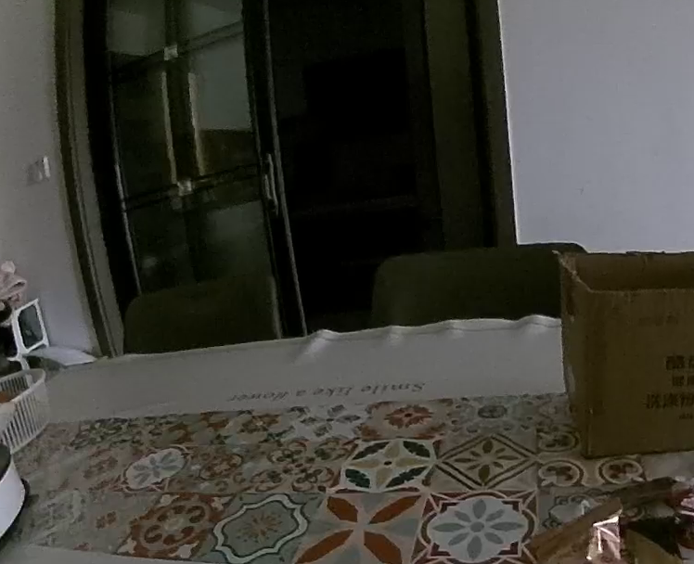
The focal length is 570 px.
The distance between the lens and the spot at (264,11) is 177 cm.
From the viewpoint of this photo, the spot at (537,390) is 60 cm away.
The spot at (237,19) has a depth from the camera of 180 cm.
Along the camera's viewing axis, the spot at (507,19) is 146 cm out.
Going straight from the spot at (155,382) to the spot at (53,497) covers 34 cm.
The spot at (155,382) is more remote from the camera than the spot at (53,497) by 33 cm.
